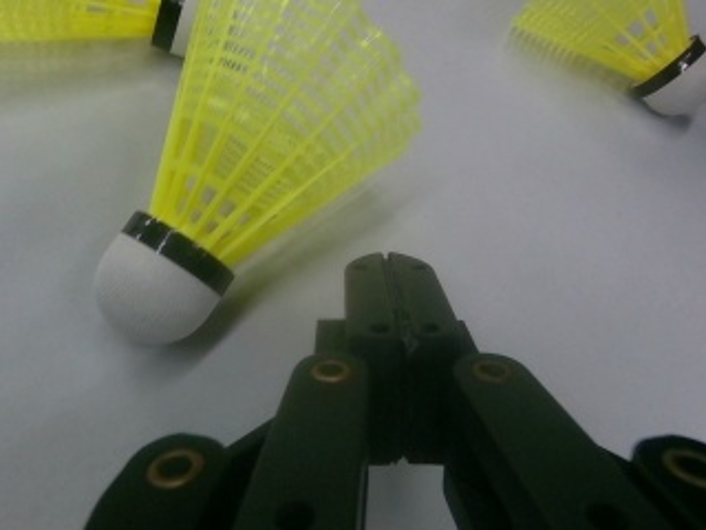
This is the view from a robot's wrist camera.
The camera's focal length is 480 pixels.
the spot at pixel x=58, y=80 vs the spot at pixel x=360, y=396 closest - The spot at pixel x=360, y=396
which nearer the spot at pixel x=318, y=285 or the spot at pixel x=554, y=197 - The spot at pixel x=318, y=285
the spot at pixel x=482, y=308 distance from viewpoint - 5.5 inches
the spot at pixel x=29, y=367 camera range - 4.1 inches
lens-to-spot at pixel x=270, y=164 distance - 4.4 inches
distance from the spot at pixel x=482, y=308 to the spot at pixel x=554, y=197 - 2.3 inches
